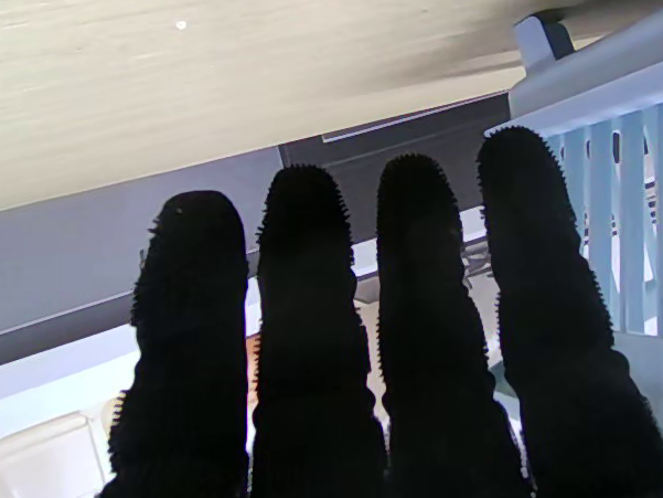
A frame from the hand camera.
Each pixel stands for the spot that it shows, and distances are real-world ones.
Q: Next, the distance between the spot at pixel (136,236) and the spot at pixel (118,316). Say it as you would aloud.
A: Seventy-one millimetres
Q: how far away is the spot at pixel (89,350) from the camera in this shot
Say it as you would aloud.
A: Five hundred forty-nine millimetres
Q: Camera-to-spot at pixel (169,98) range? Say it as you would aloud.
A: Two hundred ninety-eight millimetres
